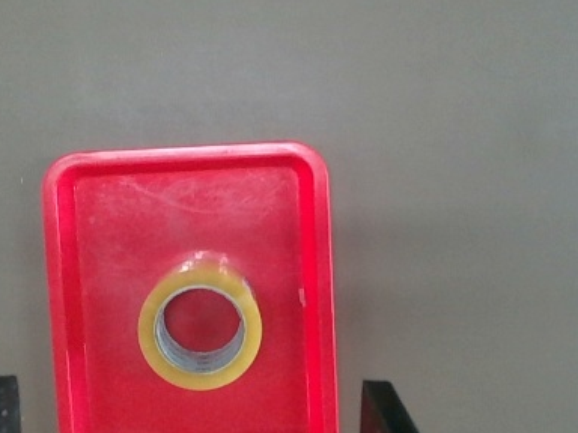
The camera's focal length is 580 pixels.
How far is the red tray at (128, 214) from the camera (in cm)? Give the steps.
True span ≈ 26.5 cm
Edge pixels: (54, 328), (332, 313)
Span in the image = √((332 − 54)² + (328 − 313)²) = 278 px
Depth = focal length × true span / span in the image = 580 × 26.5 / 278 = 55.3 cm
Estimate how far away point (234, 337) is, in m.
0.579
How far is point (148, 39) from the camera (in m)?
0.566
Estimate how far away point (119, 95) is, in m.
0.568
